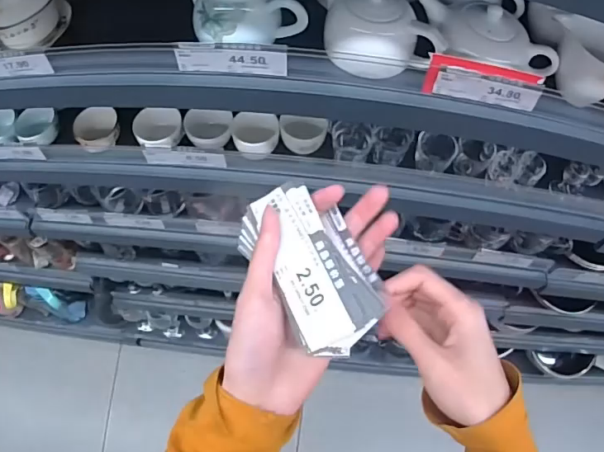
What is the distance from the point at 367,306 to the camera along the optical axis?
29.6cm

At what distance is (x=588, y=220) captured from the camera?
60.2 centimetres

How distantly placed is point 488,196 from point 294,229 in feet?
1.22

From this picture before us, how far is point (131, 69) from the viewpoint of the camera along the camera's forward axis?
45.1 cm

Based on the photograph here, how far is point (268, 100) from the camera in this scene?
1.903 ft

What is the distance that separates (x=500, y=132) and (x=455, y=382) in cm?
37.6

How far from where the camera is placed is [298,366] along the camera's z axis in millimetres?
320

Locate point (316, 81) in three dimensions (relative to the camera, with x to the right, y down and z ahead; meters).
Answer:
(0.014, -0.136, 0.461)

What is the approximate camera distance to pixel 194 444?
0.31 meters

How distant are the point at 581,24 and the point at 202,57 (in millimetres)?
359

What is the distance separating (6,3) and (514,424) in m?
0.57

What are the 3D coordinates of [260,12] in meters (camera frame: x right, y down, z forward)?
(-0.034, -0.187, 0.414)

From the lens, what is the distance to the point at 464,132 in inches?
22.76

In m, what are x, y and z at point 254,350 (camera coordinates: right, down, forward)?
(-0.028, 0.074, 0.293)

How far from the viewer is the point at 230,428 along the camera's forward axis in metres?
0.29

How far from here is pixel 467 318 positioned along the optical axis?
1.022ft

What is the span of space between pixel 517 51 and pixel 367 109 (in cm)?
20.3
